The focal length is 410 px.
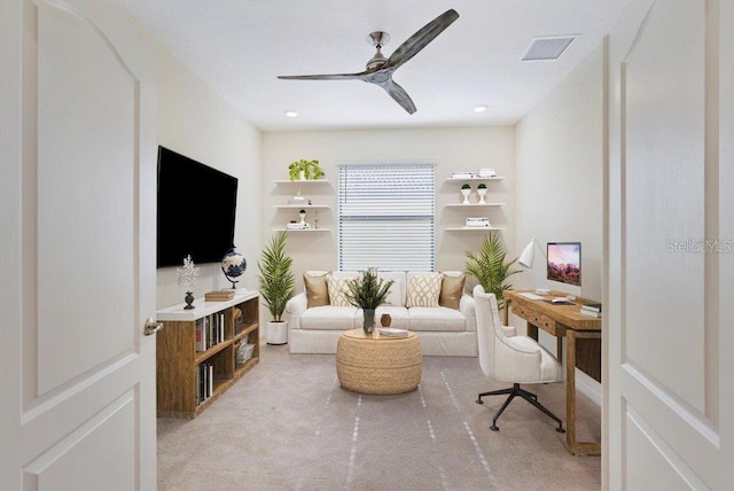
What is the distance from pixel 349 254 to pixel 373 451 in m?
3.42

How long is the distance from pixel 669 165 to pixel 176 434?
2.98 metres

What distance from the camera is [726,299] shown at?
2.43ft

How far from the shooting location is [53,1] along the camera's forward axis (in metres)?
1.00

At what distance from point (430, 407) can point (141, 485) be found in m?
2.14

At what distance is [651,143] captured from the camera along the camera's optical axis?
1033mm

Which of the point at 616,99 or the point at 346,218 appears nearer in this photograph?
the point at 616,99

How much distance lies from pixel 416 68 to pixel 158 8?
1998mm

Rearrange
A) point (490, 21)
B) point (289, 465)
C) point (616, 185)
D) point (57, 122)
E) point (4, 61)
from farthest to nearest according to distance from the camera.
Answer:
point (490, 21) → point (289, 465) → point (616, 185) → point (57, 122) → point (4, 61)

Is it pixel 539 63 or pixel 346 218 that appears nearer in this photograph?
pixel 539 63

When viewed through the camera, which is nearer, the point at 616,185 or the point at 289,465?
the point at 616,185

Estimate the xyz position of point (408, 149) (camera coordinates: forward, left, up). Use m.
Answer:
(5.55, -0.56, 1.28)

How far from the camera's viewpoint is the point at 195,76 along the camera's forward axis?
373cm

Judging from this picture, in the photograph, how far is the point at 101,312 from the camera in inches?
47.4

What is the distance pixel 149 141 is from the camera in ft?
4.92

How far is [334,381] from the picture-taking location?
12.2 ft

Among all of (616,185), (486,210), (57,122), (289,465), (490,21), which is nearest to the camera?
(57,122)

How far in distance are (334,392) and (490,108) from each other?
348cm

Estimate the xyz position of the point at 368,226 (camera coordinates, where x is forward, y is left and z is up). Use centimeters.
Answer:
(567, -2, 26)

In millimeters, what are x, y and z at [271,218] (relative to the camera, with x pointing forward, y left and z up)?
(5691, 1318, 371)

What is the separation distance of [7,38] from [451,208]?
5061 millimetres

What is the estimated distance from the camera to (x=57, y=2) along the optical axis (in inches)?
40.2

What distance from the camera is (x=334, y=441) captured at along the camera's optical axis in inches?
102
